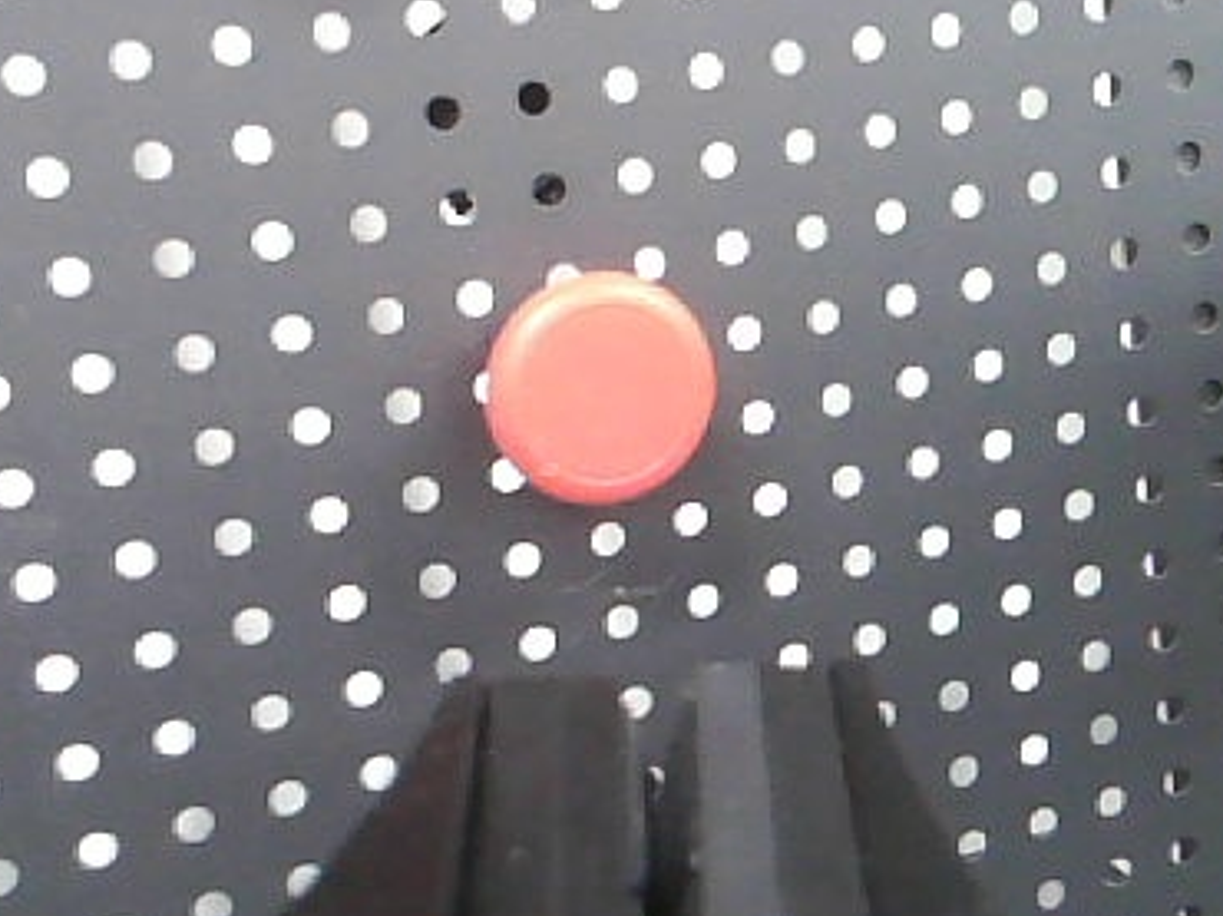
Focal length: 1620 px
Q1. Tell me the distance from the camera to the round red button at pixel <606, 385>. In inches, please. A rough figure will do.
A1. 11

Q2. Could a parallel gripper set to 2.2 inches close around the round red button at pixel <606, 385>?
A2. yep

